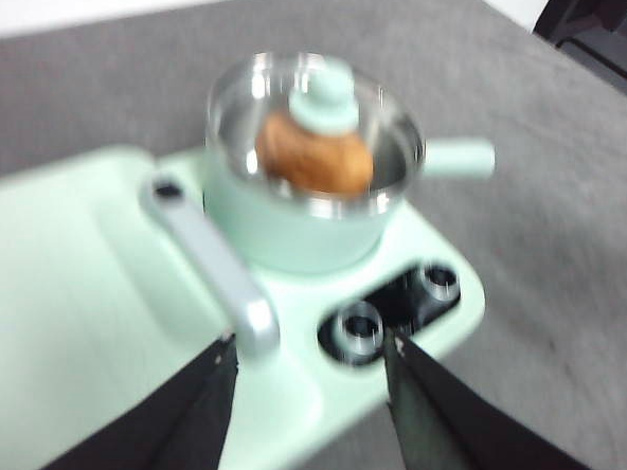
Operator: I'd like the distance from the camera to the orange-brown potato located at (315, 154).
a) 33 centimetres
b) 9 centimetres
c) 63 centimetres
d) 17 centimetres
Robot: a
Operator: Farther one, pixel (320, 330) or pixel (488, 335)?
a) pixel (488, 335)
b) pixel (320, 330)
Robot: a
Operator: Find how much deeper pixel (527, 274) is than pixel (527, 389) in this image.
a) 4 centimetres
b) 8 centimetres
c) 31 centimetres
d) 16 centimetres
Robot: b
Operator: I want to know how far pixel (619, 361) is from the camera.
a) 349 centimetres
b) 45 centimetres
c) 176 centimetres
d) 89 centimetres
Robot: b
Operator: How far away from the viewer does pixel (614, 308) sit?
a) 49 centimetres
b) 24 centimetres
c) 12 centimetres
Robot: a
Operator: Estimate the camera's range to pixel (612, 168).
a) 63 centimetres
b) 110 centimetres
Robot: a
